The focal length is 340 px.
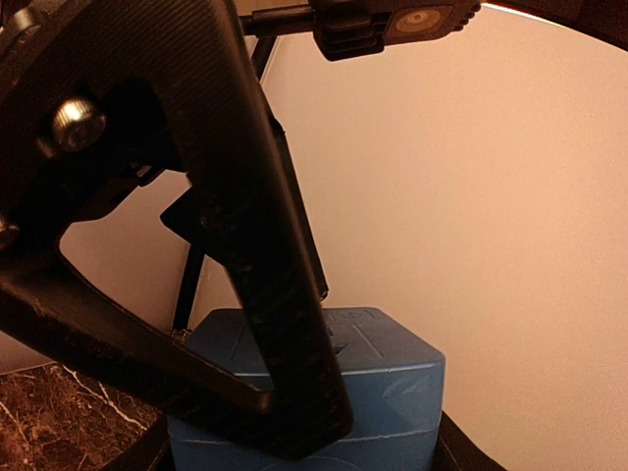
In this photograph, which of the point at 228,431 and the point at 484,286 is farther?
the point at 484,286

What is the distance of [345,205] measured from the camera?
661 mm

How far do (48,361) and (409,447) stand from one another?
0.680m

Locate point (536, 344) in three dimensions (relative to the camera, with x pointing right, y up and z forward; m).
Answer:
(0.420, -0.197, 0.489)

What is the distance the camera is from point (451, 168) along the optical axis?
56.9 cm

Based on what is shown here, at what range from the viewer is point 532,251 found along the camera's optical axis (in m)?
0.501

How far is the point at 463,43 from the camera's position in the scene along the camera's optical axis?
0.550m

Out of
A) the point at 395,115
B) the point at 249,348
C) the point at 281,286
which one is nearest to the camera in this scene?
the point at 281,286

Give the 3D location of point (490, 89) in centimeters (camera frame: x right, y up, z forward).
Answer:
(35.2, 27.8, 53.1)

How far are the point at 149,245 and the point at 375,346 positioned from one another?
721mm

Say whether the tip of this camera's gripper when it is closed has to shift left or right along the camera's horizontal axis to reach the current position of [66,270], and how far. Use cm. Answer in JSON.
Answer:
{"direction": "left", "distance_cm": 4.4}

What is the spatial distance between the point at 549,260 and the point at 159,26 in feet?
2.109

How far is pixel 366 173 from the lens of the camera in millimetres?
641

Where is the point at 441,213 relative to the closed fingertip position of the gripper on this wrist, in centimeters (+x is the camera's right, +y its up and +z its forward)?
(24.8, 9.4, 48.5)

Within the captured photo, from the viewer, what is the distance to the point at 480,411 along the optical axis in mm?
526

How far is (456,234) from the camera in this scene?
0.565 metres

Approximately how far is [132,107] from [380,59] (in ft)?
2.320

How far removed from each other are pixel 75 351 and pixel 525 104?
694 mm

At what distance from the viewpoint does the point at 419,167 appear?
1.955 ft

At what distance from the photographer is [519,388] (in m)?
0.496

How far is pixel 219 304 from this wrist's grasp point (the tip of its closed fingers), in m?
0.748

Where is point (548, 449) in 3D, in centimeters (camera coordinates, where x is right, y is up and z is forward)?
(48.4, -42.5, 45.2)

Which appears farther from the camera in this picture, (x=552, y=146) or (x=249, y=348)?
(x=552, y=146)

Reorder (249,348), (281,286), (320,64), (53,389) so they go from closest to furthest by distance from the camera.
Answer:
(281,286) → (249,348) → (53,389) → (320,64)

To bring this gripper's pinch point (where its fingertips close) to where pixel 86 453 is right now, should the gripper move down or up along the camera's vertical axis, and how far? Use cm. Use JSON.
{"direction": "down", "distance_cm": 26.2}

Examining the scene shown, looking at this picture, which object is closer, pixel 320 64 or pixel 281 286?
pixel 281 286

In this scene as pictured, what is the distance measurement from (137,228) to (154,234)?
5.0 cm
